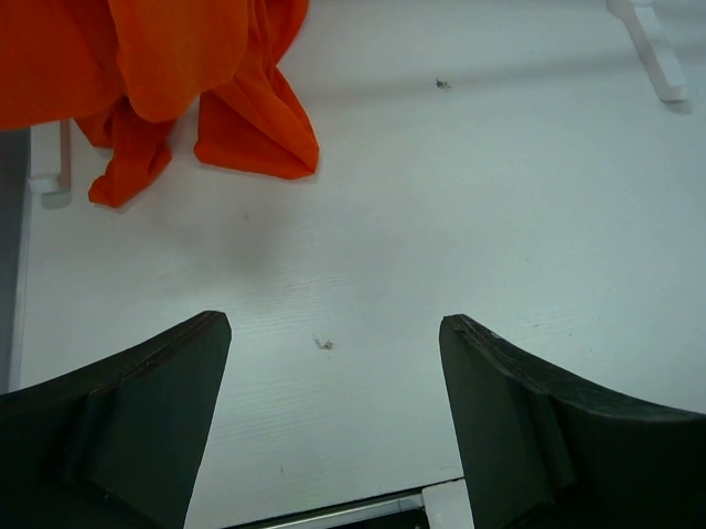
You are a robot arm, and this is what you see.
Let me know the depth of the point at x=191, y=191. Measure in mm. Close to 471 millimeters.
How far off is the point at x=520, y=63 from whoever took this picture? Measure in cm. Maybe 55.5 centimeters.
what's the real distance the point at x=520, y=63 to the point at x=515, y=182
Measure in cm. About 18.0 centimeters.
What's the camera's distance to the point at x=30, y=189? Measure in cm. Depth: 46.2 centimeters.
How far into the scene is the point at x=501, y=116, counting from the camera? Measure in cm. Maybe 52.7 centimeters.
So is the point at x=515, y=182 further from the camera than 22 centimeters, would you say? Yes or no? Yes
